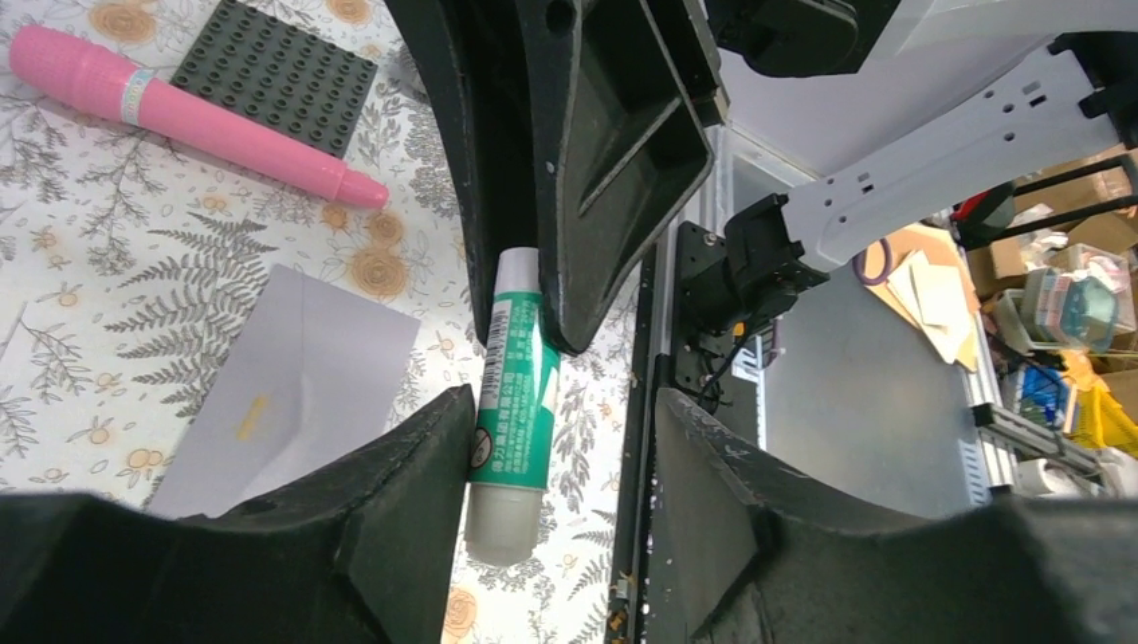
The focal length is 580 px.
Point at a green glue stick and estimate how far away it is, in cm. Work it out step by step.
Pixel: (524, 361)
Edge pixels: (498, 565), (534, 248)
Span in the image = sqrt((534 - 498)**2 + (565 - 248)**2) = 319 px
Real span ~ 7.8 cm
Depth = focal length * real span / span in the image = 580 * 7.8 / 319 = 14.2 cm
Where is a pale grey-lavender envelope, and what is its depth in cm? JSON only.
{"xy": [306, 385], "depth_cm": 39.2}
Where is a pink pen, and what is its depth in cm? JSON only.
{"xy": [61, 63], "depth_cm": 35.9}
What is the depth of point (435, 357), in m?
0.444
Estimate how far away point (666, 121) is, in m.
0.166
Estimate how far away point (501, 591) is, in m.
0.400
